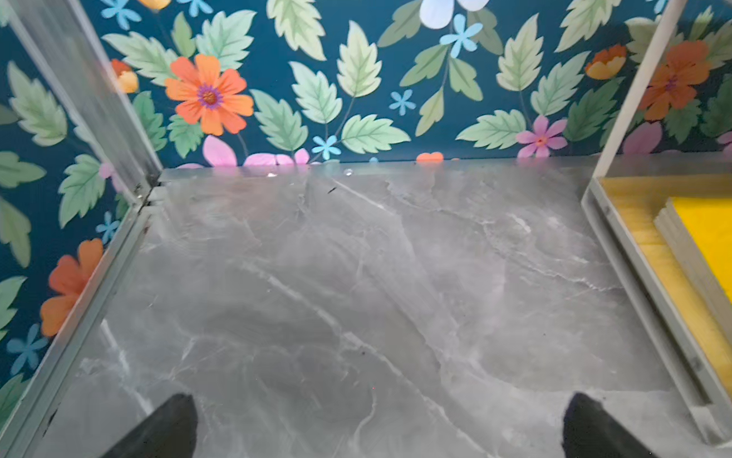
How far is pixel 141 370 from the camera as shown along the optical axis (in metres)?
0.29

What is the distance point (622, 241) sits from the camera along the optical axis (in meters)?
0.30

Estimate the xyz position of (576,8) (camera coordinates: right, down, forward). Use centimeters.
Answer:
(19.9, -19.5, 33.0)

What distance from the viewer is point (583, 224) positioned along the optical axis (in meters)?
0.35

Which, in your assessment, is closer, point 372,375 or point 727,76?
point 372,375

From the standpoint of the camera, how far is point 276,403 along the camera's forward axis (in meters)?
0.27

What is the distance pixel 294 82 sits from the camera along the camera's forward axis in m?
0.39

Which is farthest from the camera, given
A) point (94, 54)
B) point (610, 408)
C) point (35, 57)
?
point (94, 54)

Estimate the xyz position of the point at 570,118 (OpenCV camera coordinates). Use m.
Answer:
(0.234, -0.118, 0.409)

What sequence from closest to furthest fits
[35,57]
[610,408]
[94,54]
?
[610,408] < [35,57] < [94,54]

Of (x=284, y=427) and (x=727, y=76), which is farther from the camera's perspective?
(x=727, y=76)

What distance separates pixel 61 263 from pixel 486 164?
44.8 centimetres

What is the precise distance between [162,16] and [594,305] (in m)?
0.45

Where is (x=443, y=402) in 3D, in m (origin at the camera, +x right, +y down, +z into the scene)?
(0.054, 0.111, 0.266)

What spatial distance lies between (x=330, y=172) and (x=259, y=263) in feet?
0.44

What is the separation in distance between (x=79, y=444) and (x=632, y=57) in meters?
0.56

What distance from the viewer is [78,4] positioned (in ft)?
1.11

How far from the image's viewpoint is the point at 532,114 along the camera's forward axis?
408mm

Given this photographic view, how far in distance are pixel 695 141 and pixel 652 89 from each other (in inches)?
4.19

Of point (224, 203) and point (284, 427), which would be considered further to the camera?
point (224, 203)

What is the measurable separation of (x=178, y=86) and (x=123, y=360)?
0.825ft

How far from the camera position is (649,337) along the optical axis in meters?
0.28

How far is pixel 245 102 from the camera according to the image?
403 mm
